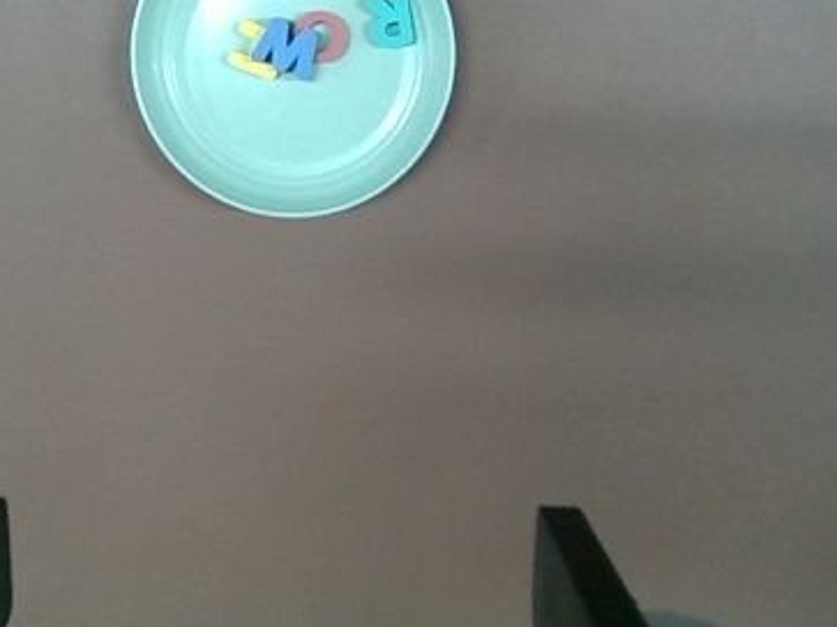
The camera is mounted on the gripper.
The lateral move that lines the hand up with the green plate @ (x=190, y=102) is 0.08 meters to the left.
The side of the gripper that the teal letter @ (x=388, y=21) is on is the right.
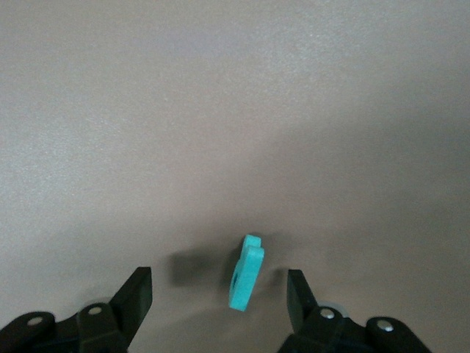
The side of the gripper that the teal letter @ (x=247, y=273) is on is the right.
